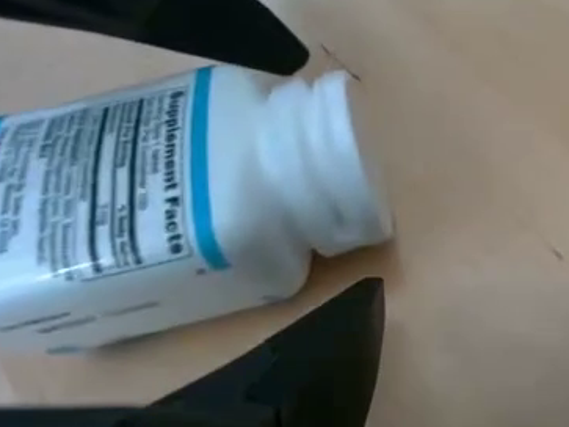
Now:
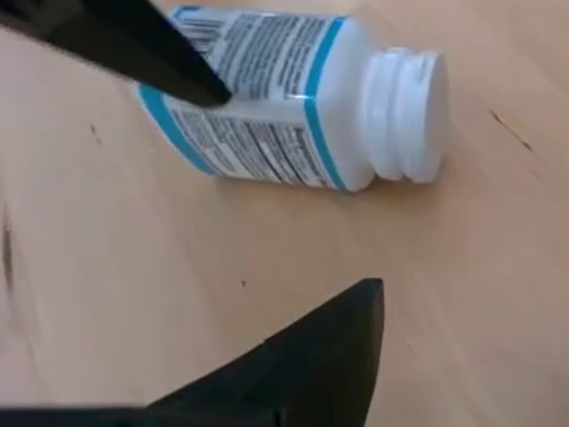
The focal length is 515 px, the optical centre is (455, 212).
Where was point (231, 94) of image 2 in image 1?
moved
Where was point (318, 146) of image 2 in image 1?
moved
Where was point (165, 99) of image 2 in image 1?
moved
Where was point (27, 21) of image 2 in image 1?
moved
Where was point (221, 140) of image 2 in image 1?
moved
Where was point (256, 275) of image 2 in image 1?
hidden
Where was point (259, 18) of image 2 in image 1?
moved
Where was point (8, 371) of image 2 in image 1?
out of view
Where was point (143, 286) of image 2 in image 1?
out of view
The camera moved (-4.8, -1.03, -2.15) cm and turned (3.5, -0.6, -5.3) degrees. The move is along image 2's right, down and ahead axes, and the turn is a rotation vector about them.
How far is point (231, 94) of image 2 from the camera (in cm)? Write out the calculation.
In image 1: it moved, so can't triangulate
Estimated depth ≈ 13.6 cm
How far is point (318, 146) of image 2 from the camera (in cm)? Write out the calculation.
In image 1: it moved, so can't triangulate
Estimated depth ≈ 14.5 cm
